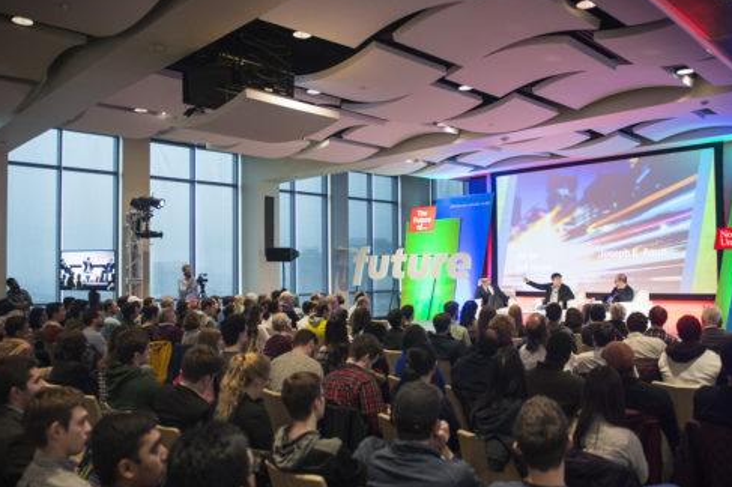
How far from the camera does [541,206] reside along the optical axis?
14.9 m

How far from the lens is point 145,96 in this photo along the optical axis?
352 inches

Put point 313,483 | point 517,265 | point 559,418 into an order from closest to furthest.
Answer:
1. point 559,418
2. point 313,483
3. point 517,265

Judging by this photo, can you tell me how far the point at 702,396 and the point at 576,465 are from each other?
1180mm

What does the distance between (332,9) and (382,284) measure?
13.0 m

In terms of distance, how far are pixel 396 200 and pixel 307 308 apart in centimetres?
1094

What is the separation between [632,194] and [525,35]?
7.79m

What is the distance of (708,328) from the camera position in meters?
5.23

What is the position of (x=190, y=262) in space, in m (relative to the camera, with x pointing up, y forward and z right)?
(-0.43, 13.98, -4.01)

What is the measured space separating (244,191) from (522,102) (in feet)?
25.3

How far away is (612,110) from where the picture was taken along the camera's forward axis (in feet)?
31.8

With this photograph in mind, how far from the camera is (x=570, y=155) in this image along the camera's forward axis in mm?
13743

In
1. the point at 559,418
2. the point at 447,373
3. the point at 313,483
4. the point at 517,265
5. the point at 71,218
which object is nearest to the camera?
the point at 559,418

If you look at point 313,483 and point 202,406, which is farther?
point 202,406

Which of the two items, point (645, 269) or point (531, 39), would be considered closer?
point (531, 39)

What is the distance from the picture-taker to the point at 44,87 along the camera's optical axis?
7.96 meters

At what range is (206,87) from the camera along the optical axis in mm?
7518

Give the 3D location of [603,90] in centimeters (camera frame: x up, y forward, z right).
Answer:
(228, 916, 355)

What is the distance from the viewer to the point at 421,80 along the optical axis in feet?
27.1

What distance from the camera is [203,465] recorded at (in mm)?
1488

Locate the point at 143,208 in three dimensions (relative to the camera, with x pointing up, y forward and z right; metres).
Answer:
(0.63, 11.07, -4.01)

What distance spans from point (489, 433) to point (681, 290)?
1106cm

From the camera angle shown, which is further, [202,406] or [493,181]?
[493,181]
